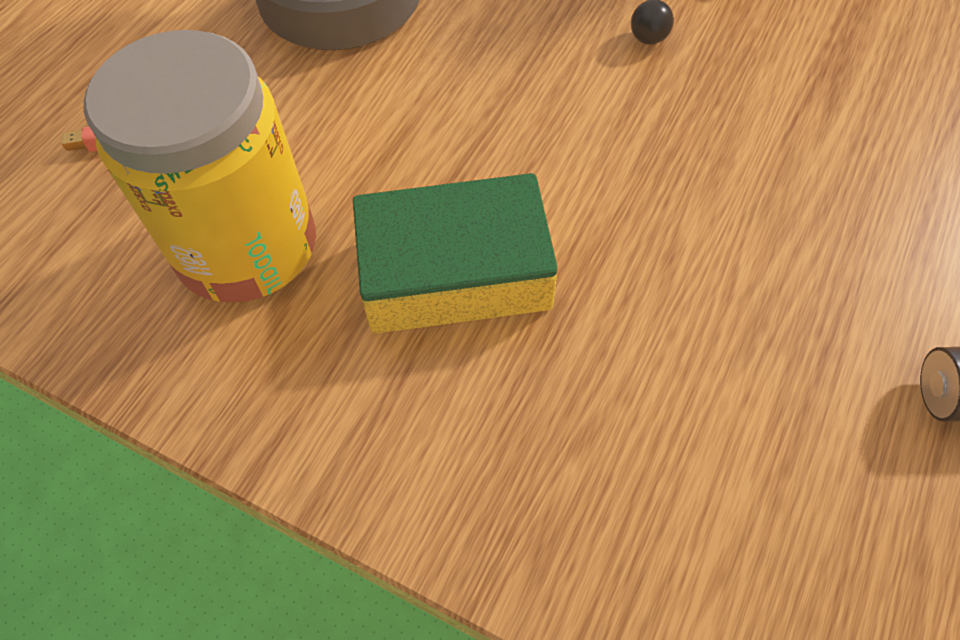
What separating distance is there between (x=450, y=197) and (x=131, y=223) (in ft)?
0.58

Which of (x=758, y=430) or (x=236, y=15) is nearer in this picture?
(x=758, y=430)

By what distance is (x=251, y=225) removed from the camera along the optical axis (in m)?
0.35

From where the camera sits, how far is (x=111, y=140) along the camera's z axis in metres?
0.30

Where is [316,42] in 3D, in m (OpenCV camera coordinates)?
(-0.099, -0.168, 0.477)

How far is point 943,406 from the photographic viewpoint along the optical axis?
34.6 centimetres

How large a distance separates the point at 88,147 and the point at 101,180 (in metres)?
0.02

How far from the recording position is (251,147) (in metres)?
0.32

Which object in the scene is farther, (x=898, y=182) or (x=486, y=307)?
(x=898, y=182)

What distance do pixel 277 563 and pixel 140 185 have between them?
95.2cm

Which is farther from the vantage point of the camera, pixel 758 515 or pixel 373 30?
pixel 373 30

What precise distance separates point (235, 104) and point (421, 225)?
101 mm

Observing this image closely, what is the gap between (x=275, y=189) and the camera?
348 millimetres

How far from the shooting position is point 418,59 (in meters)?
0.48

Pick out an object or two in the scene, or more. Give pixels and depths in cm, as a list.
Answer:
- jar (203, 162): 31.1 cm

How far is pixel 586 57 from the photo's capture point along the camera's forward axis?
0.48 meters

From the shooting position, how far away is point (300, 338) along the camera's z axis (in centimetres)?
38.6

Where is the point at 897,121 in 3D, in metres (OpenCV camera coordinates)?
(0.237, -0.113, 0.448)
